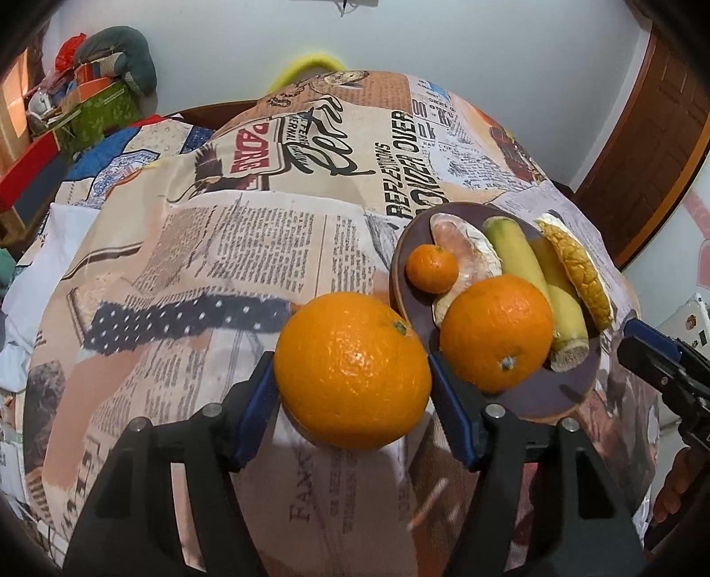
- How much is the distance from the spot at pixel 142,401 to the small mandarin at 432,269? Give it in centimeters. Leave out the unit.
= 18.3
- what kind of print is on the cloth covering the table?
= It has a newspaper-style print with columns of text and large lettering.
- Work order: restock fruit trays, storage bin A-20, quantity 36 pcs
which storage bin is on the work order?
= Bin A-20
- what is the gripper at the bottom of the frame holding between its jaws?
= A large orange is between the gripper's jaws.
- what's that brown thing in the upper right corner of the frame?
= It's a brown wooden door.
